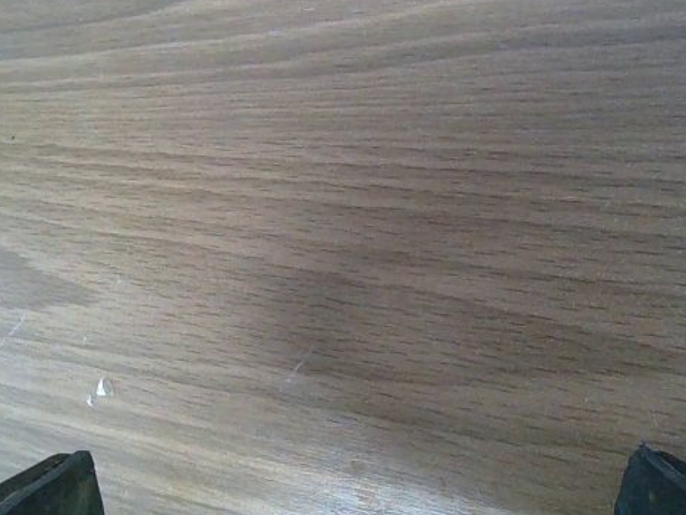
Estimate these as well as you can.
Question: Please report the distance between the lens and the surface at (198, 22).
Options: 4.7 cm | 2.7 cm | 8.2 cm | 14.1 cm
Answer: 14.1 cm

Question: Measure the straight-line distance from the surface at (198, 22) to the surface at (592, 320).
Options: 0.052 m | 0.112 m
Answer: 0.112 m

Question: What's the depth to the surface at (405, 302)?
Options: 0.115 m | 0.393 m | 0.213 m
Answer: 0.115 m

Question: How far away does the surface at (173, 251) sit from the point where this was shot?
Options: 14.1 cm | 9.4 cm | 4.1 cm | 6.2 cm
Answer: 14.1 cm

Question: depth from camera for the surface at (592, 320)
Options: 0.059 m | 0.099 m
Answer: 0.099 m

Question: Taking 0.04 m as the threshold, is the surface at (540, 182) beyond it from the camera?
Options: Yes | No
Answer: Yes

